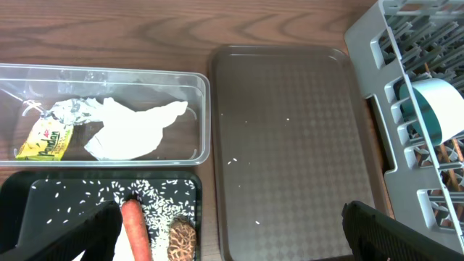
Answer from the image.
<question>Report the distance the carrot near column 131, row 209 lies ahead of the fingertips along the gripper's heading. Tell me briefly.</question>
<answer>18.3 cm along the approach axis.</answer>
<question>Looking at the image, is the yellow packet near column 44, row 147 situated on the gripper's left or right? Answer in a sentence.</question>
<answer>The answer is left.</answer>
<question>How far do the arm's fingertips sit from the black tray near column 38, row 193? Answer in a sentence.</question>
<answer>The gap is 39.6 cm.</answer>
<question>Am I to the right of the carrot near column 131, row 209, meaning I should slide left? (Y/N)</question>
<answer>Y.</answer>
<question>if the hand moves 40 cm straight ahead, does it still fall short of the yellow packet near column 44, row 147
(Y/N)</question>
<answer>N.</answer>
